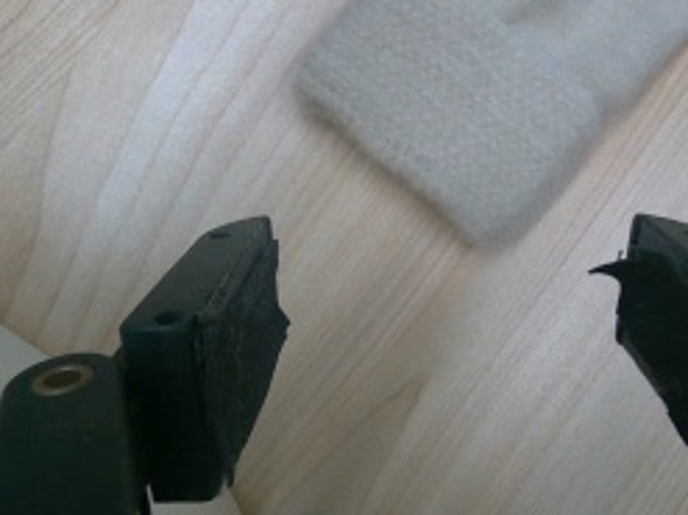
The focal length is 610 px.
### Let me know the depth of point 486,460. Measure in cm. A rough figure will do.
17 cm.

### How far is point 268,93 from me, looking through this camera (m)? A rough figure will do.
0.18 m.

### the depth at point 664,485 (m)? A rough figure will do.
0.17 m.

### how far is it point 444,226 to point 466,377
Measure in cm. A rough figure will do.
4 cm.

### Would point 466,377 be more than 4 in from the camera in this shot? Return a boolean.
True

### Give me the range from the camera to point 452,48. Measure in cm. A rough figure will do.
16 cm.

